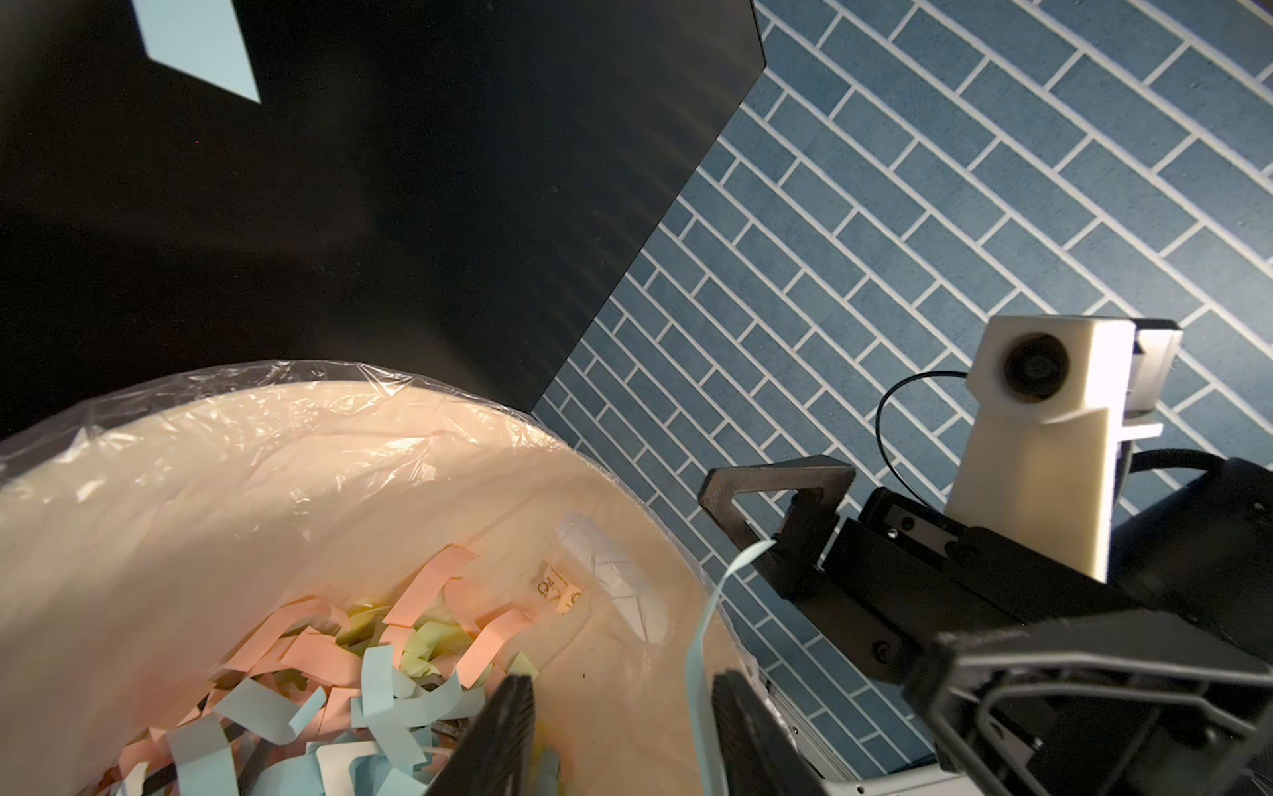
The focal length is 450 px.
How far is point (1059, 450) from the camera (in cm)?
14.5
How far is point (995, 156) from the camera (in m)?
0.47
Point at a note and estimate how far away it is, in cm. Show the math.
Pixel: (444, 568)
Edge pixels: (391, 624), (462, 548)
Apparent size = sqrt((462 - 391)**2 + (624 - 548)**2) = 104 px
Real size ~ 6.0 cm
Depth = focal length * real size / apparent size = 450 * 6.0 / 104 = 26.0 cm
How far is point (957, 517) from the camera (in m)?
0.18
